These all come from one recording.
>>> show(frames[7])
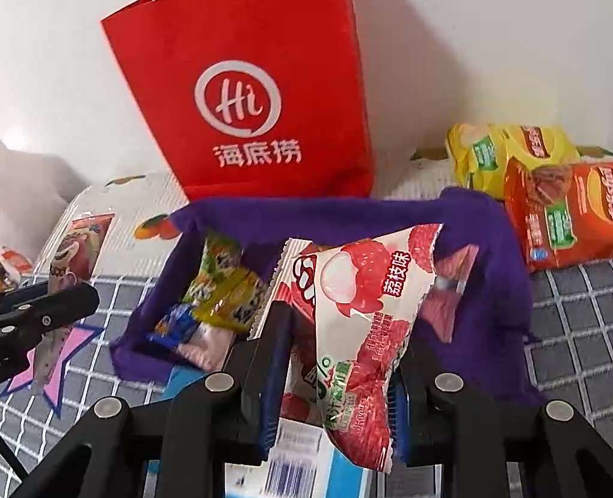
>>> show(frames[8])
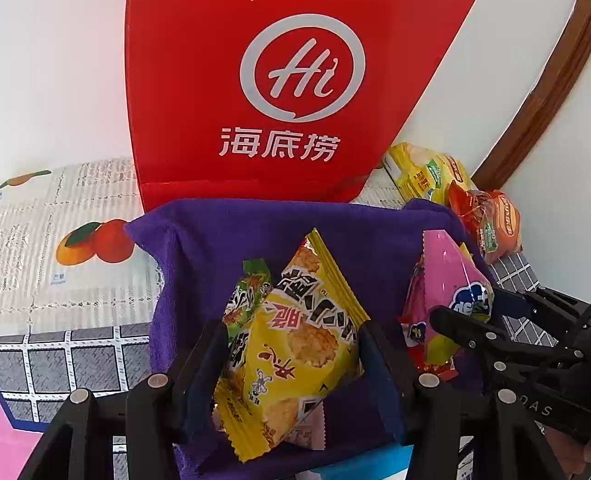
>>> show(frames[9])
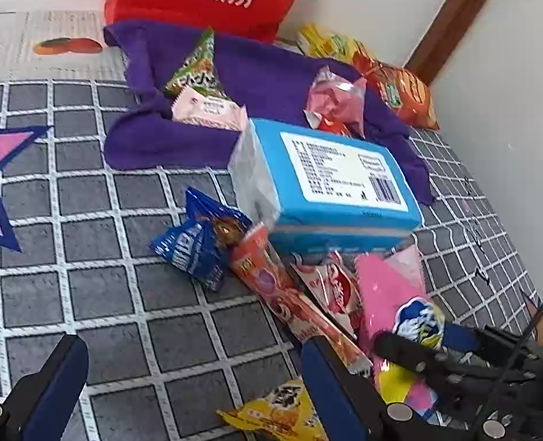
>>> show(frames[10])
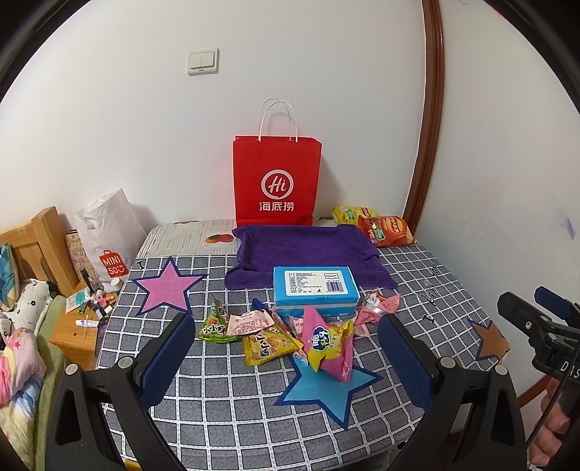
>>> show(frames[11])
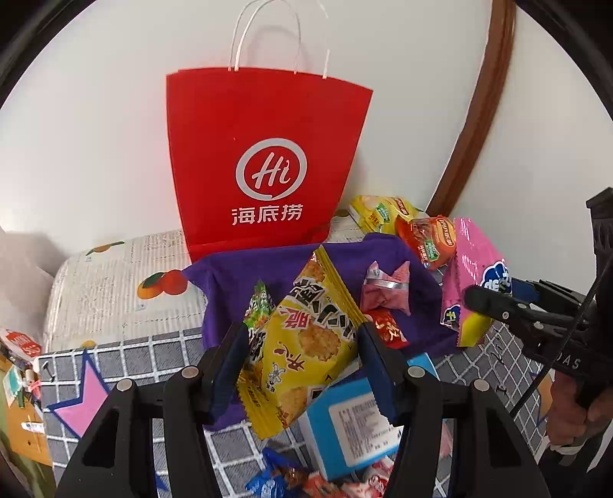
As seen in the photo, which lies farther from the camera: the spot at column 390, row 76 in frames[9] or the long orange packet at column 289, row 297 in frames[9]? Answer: The more distant is the spot at column 390, row 76 in frames[9].
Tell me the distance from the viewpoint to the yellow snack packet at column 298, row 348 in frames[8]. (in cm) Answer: 9.4 cm or so.
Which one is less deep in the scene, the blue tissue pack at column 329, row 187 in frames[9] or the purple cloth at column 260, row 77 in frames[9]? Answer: The blue tissue pack, I think.
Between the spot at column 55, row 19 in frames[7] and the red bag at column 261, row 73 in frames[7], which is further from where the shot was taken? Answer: The spot at column 55, row 19 in frames[7], by depth.
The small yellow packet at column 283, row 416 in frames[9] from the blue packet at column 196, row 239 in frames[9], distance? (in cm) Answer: Estimated: 12.0 cm.
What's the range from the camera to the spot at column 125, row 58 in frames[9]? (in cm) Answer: 34.9 cm, roughly.
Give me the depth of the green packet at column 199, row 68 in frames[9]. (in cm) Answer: 31.3 cm or so.
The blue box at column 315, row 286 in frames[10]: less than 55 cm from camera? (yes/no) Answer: Yes
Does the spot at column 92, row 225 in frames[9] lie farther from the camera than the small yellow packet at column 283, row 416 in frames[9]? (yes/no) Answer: Yes
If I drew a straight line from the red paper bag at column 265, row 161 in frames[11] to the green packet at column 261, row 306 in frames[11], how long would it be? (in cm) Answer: They're about 16.0 cm apart.
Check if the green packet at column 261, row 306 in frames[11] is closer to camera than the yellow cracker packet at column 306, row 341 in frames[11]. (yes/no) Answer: No
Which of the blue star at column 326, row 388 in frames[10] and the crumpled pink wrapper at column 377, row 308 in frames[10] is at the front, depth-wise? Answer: It's the blue star.
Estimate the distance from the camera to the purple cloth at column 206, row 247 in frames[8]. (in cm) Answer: I'd say 22.3 cm.
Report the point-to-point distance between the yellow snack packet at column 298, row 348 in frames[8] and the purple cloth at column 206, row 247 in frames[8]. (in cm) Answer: Straight line: 15.2 cm.
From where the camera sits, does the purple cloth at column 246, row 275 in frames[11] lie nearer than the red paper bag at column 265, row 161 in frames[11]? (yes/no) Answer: No
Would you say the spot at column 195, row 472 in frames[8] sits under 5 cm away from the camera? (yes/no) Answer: No
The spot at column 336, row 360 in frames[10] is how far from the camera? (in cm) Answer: The depth is 29.5 cm.
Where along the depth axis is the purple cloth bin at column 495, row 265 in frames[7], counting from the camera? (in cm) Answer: It's 29.8 cm away.
